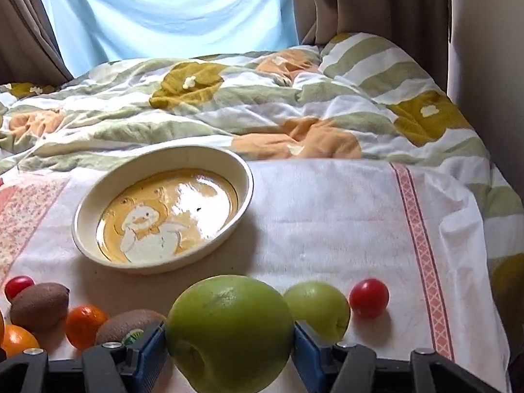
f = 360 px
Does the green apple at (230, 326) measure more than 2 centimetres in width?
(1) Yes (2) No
(1) Yes
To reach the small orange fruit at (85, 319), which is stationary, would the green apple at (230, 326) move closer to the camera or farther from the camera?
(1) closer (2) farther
(2) farther
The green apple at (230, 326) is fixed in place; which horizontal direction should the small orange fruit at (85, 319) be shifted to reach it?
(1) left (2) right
(2) right
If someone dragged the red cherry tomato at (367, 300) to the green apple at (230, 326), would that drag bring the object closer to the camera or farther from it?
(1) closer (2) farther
(1) closer
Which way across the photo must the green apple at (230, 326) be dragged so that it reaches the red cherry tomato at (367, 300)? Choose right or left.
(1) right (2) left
(1) right
